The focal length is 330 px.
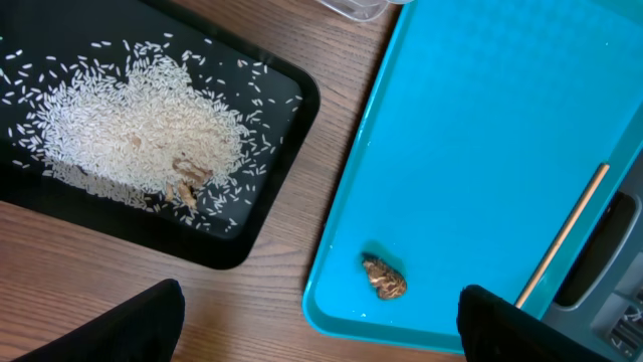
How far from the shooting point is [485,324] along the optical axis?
0.080 metres

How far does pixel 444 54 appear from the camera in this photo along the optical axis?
0.969ft

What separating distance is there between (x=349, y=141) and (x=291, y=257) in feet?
0.438

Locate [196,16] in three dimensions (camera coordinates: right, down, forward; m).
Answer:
(-0.099, -0.129, 0.253)

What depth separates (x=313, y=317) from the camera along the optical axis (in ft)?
1.158

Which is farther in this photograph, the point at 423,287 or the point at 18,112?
the point at 423,287

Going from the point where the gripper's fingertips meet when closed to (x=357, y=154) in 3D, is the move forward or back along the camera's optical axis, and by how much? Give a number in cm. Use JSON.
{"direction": "forward", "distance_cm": 21.2}

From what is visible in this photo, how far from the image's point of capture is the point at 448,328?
402 millimetres

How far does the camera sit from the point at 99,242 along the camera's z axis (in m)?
0.302

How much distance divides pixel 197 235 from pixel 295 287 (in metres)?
0.117

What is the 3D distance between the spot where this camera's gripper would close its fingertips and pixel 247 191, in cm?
22.2

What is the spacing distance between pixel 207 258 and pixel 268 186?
0.286 ft

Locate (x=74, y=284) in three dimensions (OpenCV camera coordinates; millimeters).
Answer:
(-239, 99, 311)

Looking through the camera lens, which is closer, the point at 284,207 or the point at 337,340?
the point at 284,207

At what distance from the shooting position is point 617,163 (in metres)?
0.354

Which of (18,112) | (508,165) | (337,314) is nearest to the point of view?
(18,112)

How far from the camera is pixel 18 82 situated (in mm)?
250

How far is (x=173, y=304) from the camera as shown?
0.292ft

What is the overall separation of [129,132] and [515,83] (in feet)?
1.167

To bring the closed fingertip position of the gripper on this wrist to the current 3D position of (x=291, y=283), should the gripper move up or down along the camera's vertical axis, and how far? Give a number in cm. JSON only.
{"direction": "down", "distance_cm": 7.5}

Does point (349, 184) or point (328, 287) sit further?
point (328, 287)

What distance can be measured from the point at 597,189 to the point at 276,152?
0.358 meters

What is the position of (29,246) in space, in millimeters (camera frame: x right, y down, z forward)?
(-266, 59, 293)

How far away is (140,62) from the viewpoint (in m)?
0.257

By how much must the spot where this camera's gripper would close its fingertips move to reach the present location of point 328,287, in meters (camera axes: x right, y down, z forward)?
(0.007, 0.081, 0.261)

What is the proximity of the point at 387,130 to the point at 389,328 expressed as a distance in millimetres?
236

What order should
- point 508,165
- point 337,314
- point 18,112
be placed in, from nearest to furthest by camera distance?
point 18,112, point 508,165, point 337,314
